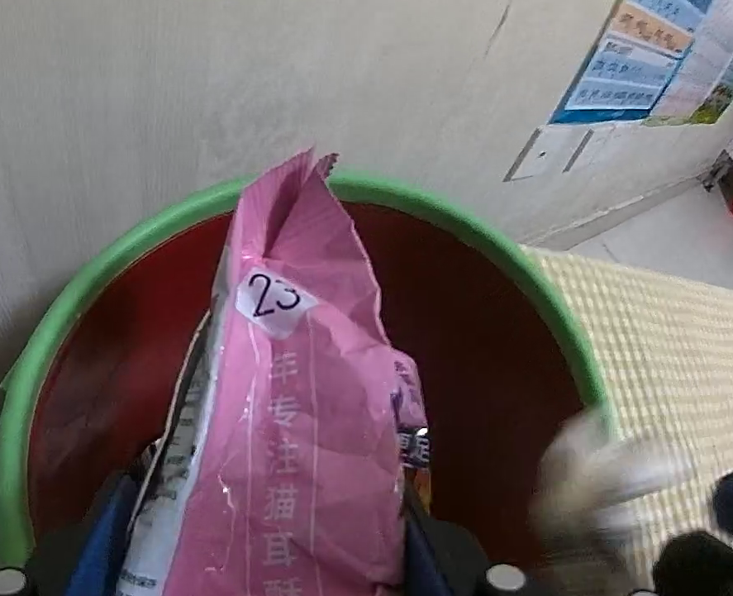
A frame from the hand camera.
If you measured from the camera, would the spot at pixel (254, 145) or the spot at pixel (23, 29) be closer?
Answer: the spot at pixel (23, 29)
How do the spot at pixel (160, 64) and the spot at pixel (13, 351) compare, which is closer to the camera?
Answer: the spot at pixel (160, 64)
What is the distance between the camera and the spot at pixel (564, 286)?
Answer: 30.3 cm
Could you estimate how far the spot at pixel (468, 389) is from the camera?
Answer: 26.8 cm
